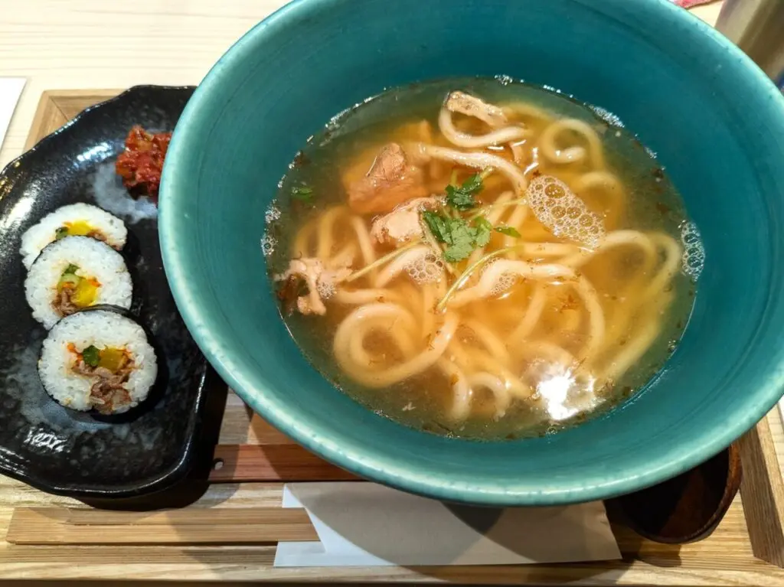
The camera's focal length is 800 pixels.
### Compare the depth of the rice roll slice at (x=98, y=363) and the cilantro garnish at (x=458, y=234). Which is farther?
the rice roll slice

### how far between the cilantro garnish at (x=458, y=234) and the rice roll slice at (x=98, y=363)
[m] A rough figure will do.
about 0.17 metres

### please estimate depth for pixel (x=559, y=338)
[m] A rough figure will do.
about 0.28 metres

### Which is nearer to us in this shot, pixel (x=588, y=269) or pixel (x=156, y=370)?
pixel (x=588, y=269)

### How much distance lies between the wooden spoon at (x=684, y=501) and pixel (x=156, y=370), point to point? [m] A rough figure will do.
about 0.21 metres

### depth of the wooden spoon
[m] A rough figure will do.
about 0.27 metres

